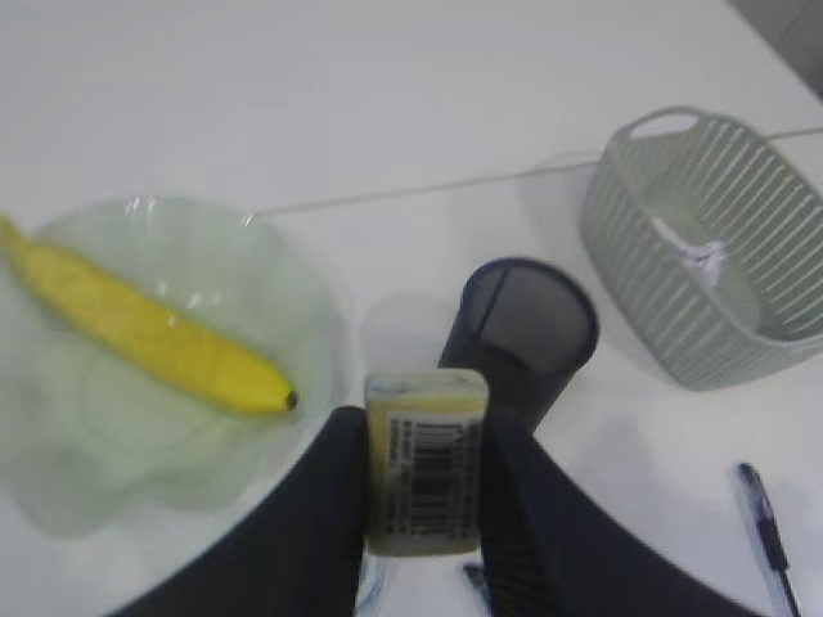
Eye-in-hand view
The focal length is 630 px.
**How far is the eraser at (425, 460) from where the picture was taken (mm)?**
110mm

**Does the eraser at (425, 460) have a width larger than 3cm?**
Nope

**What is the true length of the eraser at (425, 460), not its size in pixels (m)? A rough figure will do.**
0.03m

